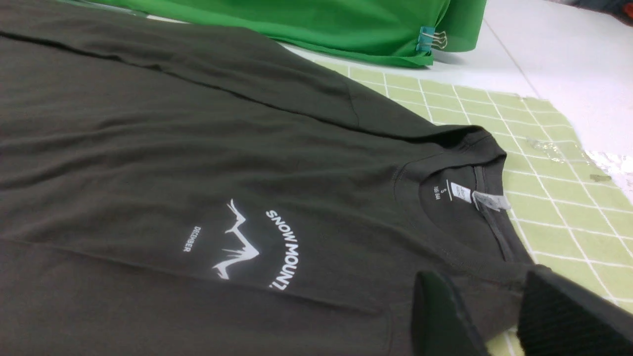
Quick one: depth of pixel (x=88, y=242)? Report lengths in inches. Tell me briefly.
=> Looking through the camera, pixel (x=88, y=242) is about 11.4 inches away.
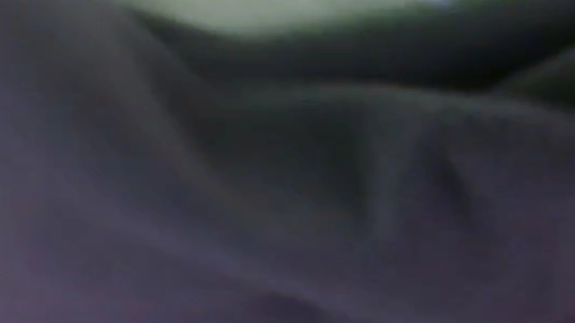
Quick one: depth of pixel (x=13, y=145)? Report lengths in inches. Tell me briefly.
=> Looking through the camera, pixel (x=13, y=145) is about 4.2 inches away.
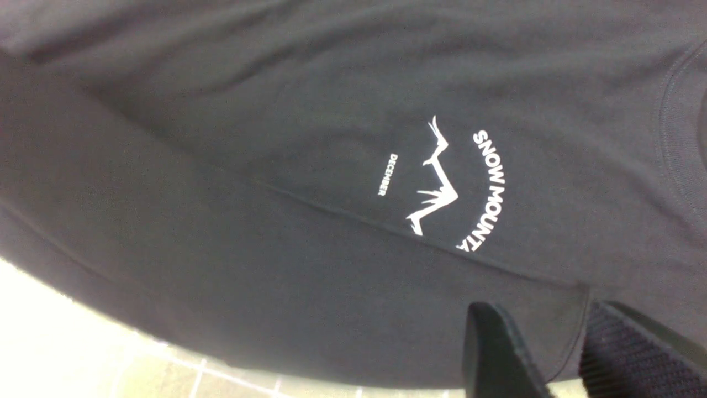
Quick one: depth of pixel (x=95, y=179)? Report lengths in inches. Tell me briefly.
=> Looking through the camera, pixel (x=95, y=179) is about 13.1 inches away.
